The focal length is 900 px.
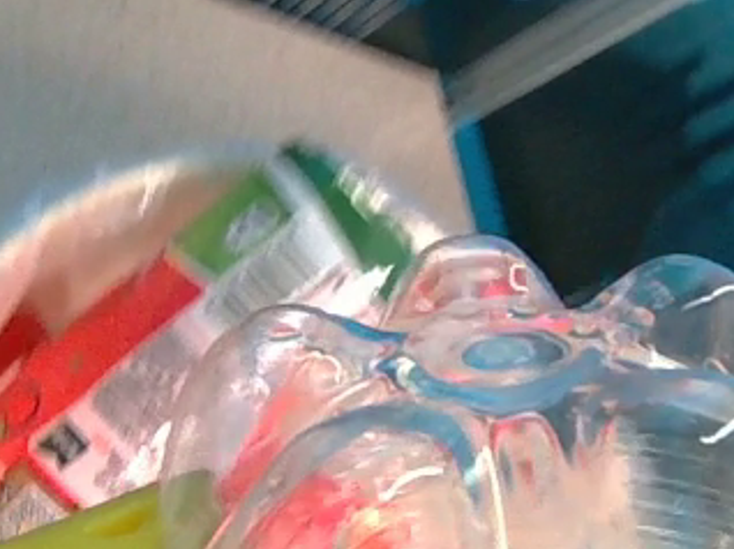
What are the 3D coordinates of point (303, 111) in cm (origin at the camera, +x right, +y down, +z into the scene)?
(-5.2, -13.7, 76.3)

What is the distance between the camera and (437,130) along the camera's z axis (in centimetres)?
90.2

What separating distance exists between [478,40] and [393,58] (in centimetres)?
8.9

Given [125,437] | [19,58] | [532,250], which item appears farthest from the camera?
[532,250]

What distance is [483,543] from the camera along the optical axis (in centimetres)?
6.5

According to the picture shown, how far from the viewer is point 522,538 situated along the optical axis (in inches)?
2.58

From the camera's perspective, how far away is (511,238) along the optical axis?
936 millimetres

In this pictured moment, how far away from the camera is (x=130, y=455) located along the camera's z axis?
8.14 inches

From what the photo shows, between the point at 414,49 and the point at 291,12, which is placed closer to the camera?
the point at 291,12

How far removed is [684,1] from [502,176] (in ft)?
0.86

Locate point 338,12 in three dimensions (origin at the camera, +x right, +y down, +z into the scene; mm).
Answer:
(-25, -235, 802)

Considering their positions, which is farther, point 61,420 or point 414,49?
point 414,49

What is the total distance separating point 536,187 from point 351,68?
231mm

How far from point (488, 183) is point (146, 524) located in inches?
35.00

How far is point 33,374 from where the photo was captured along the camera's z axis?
0.22 m

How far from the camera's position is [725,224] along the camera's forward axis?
0.77 meters

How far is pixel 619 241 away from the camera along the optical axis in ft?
2.78

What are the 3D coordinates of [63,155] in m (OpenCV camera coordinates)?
(-0.186, -0.075, 0.581)

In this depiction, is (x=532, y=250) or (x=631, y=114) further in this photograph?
(x=532, y=250)

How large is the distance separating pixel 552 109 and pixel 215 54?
366 mm

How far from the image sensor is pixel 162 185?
235 millimetres

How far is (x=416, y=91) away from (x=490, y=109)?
102 millimetres

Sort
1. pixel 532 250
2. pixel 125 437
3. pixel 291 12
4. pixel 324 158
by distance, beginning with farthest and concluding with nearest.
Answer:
pixel 532 250 > pixel 291 12 > pixel 324 158 > pixel 125 437
